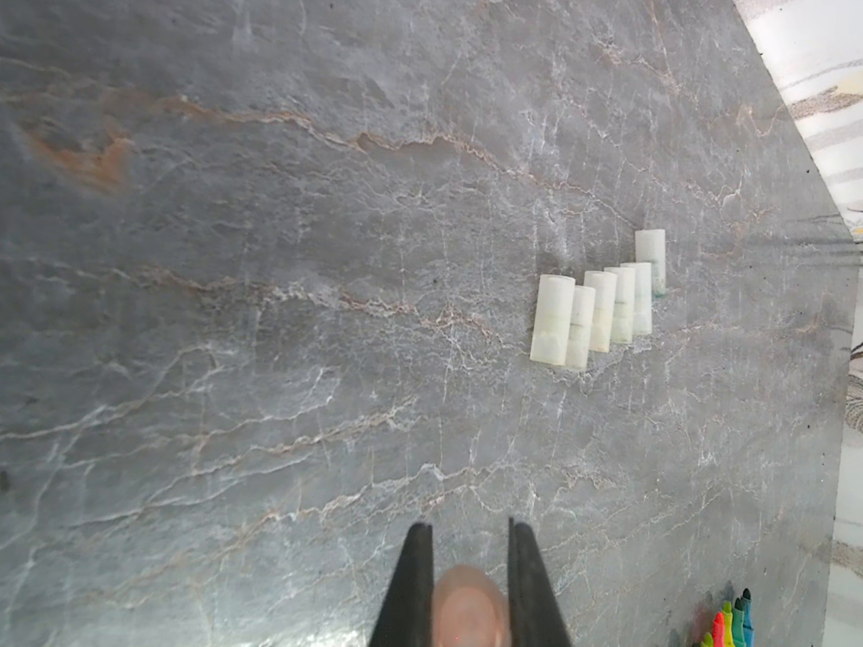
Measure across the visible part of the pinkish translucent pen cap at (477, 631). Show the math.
Actual span ≈ 1.1 cm
Edges: (431, 631), (509, 631)
Span in the image = 509 - 431 = 78 px
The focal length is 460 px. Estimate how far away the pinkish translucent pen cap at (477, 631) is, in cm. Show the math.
Distance = focal length * actual span / span in the image = 460 * 1.1 / 78 = 6.5 cm
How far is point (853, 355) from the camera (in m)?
0.713
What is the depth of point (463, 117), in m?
0.173
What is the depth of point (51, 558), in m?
0.100
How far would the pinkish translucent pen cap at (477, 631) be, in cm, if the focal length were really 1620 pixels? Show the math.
Distance = focal length * actual span / span in the image = 1620 * 1.1 / 78 = 22.8 cm
